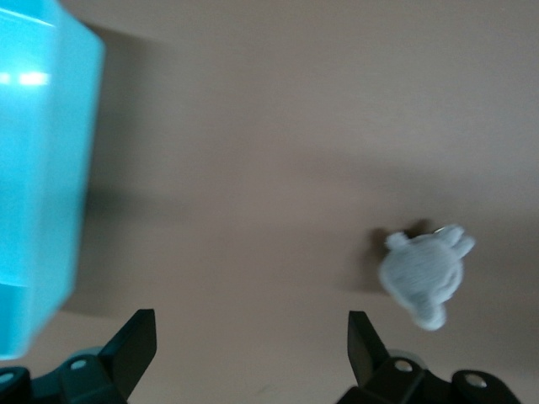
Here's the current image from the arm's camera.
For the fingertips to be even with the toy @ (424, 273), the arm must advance 7.7 inches.
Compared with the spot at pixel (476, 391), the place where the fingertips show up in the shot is higher.
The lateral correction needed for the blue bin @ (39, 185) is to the left.
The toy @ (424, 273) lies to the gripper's right.
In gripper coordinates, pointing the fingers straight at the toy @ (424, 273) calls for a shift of 7.1 inches right and 1.2 inches down.
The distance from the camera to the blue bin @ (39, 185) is 10.5 inches.
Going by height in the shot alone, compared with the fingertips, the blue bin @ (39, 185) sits higher.
